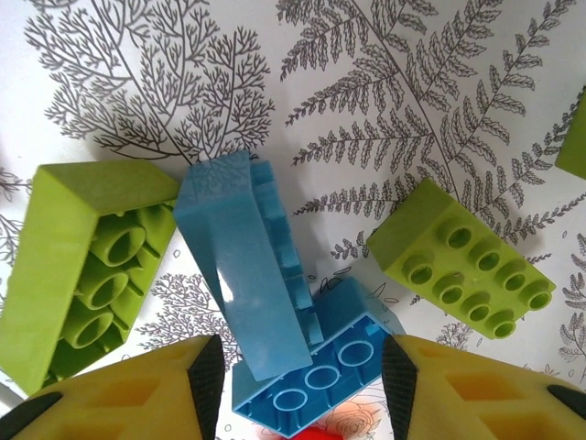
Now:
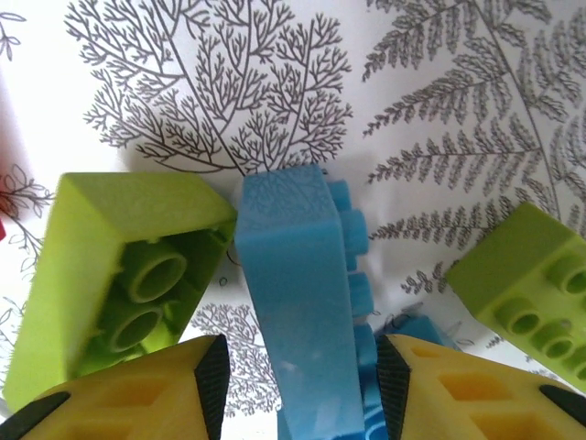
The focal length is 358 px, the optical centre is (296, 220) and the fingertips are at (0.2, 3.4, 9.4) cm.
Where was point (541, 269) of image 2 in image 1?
[431, 230]
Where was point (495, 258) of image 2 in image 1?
[401, 225]
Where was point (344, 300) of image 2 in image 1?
[270, 257]
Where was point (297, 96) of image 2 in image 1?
[227, 94]
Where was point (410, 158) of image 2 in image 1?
[326, 143]
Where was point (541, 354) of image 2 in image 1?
[438, 300]
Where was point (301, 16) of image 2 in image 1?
[225, 29]
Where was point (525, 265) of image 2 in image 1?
[421, 228]
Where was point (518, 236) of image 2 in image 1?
[418, 206]
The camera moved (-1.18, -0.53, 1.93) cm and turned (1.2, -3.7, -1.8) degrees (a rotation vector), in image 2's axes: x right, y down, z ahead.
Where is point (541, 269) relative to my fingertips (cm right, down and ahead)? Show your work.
In image 1: (431, 230)
Lens distortion: small
With the camera's turn undone = (431, 230) rotated by (-1.2, 3.7, 1.8) degrees = (458, 243)
Shift in x = 458 - 541 = -83 px
Pixels from centre = 458 - 296 = 162 px
Depth = (focal length * move right - pixels from centre * move ahead) / shift = (358 * (-1.18) - 162 * 1.93) / (-83) = (-422.44 - 312.66) / (-83) = -735.1 / (-83) = 8.9 cm
Right of the camera = (x - centre x) * depth / focal length = (541 - 296) * 8.9 / 358 = 6.1 cm
Down from the camera = (y - centre y) * depth / focal length = (269 - 220) * 8.9 / 358 = 1.2 cm
From the fingertips = (right, down, depth) - fingertips = (6.1, 1.2, 8.9) - (0.2, 3.4, 9.4) = (5.9, -2.2, -0.5) cm
Between the fingers? no
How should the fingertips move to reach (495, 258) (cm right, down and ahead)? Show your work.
In image 1: (401, 225)
Lens distortion: small
With the camera's turn undone = (401, 225) rotated by (-1.2, 3.7, 1.8) degrees = (426, 236)
Shift in x = 426 - 495 = -69 px
Pixels from centre = 426 - 296 = 130 px
Depth = (focal length * move right - pixels from centre * move ahead) / shift = (358 * (-1.18) - 130 * 1.93) / (-69) = (-422.44 - 250.9) / (-69) = -673.34 / (-69) = 9.8 cm
Right of the camera = (x - centre x) * depth / focal length = (495 - 296) * 9.8 / 358 = 5.4 cm
Down from the camera = (y - centre y) * depth / focal length = (258 - 220) * 9.8 / 358 = 1.0 cm
From the fingertips = (right, down, depth) - fingertips = (5.4, 1.0, 9.8) - (0.2, 3.4, 9.4) = (5.2, -2.4, 0.4) cm
Between the fingers? no
